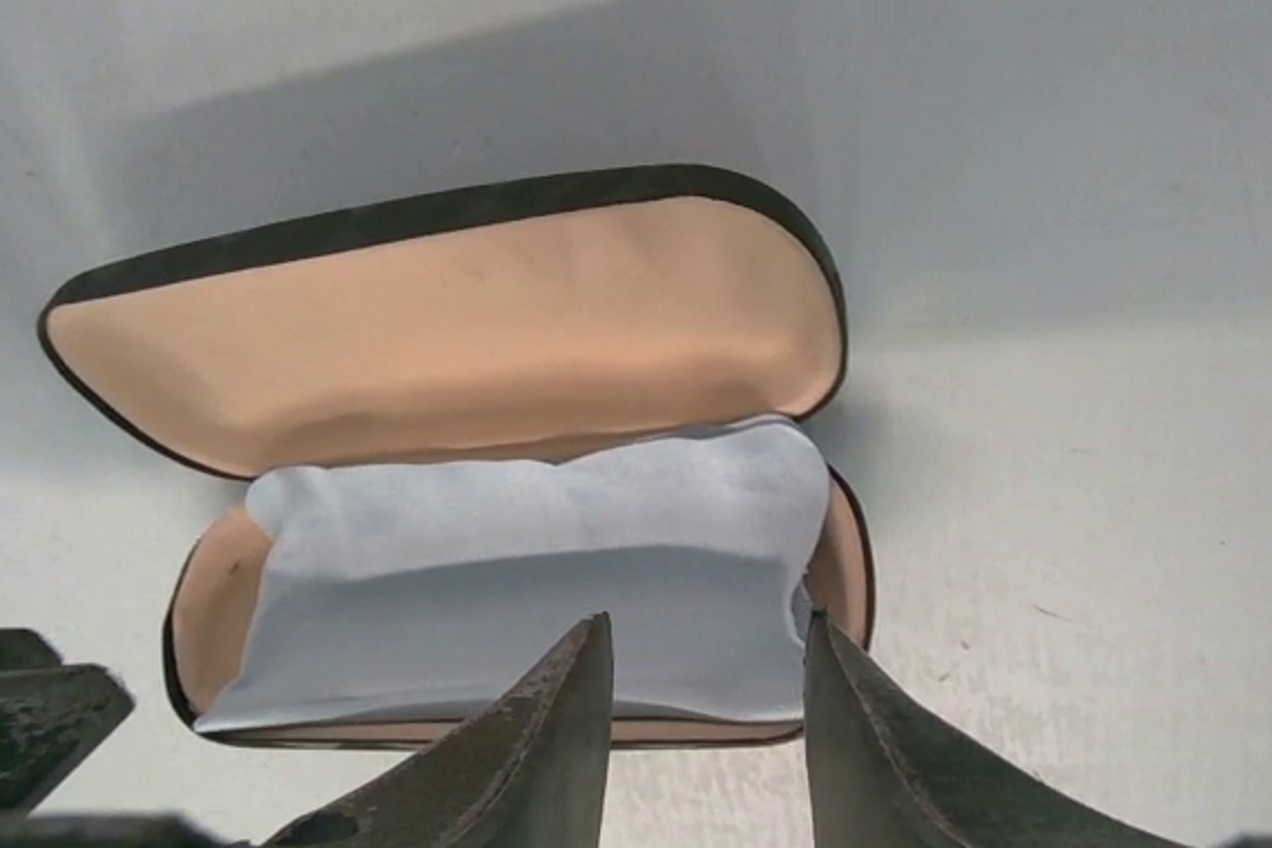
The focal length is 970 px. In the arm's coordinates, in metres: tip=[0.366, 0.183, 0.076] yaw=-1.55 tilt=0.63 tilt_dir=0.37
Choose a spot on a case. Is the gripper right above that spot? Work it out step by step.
Case: at (545, 318)
Going straight down, the gripper lands at: (761, 554)
Error right in the image: about -0.046 m
Error up in the image: about 0.044 m
Image right, in the arm's axes = (cos(yaw), sin(yaw)) = (cos(-1.55), sin(-1.55)) = (0.021, -1.000)
Image up, in the arm's axes = (-sin(yaw), cos(yaw)) = (1.000, 0.021)
Move = error right * image right + error up * image up = -0.046 * (0.021, -1.000) + 0.044 * (1.000, 0.021) = (0.043, 0.047) m
Goal = tip + move = (0.366, 0.183) + (0.043, 0.047) = (0.409, 0.230) m
Distance to move = sqrt(0.043^2 + 0.047^2) = 0.064 m
Lined up (within 0.02 m)? 0.064 >= 0.02, so no
